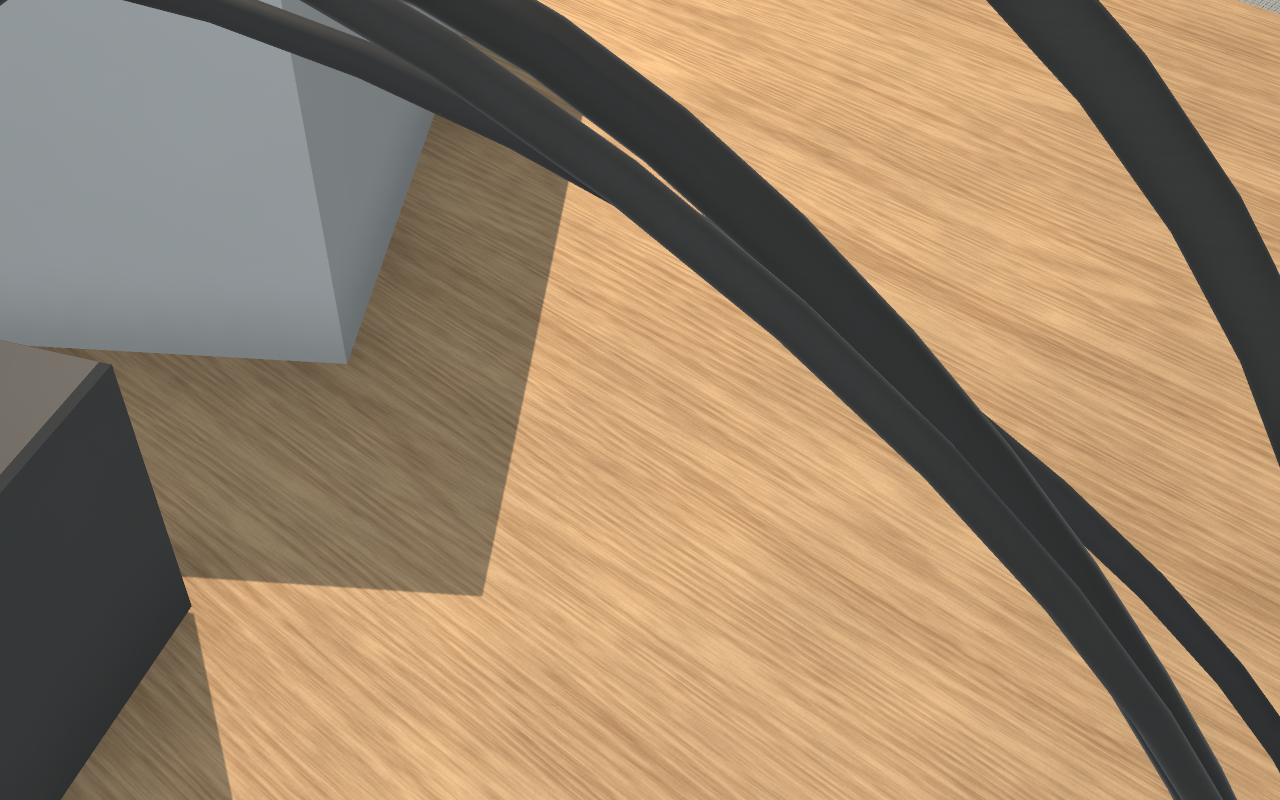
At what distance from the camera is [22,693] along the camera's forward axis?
367 millimetres

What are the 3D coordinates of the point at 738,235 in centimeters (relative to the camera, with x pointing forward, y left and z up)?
(19.7, -1.4, 2.3)

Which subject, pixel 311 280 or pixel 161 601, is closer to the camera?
pixel 161 601

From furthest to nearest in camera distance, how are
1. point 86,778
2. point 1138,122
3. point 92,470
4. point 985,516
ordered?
point 86,778 > point 92,470 > point 1138,122 > point 985,516

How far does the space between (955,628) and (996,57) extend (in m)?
0.356

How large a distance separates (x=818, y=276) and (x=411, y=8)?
7.1cm

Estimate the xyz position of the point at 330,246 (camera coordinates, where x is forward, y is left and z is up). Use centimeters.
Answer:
(50.0, 10.8, 5.3)

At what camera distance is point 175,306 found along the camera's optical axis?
51.8cm

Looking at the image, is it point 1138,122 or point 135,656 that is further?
point 135,656

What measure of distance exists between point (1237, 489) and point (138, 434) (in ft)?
1.242

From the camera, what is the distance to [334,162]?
49.8cm

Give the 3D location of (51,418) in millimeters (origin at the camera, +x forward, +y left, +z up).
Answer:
(358, 147, -5)

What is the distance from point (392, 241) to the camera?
1.921 ft

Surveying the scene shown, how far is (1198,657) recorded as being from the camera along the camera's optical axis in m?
0.272

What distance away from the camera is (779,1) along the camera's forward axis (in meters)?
0.737

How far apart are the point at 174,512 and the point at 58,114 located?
0.135 meters

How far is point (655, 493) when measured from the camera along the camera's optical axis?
48.2cm

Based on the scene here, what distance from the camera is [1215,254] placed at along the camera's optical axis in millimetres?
214

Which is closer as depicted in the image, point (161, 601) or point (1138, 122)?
point (1138, 122)

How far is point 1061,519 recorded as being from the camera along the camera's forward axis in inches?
8.33

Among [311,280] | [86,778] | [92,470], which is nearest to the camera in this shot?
[92,470]

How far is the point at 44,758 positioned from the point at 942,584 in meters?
0.267

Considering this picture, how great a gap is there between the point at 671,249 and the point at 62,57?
35.8 centimetres
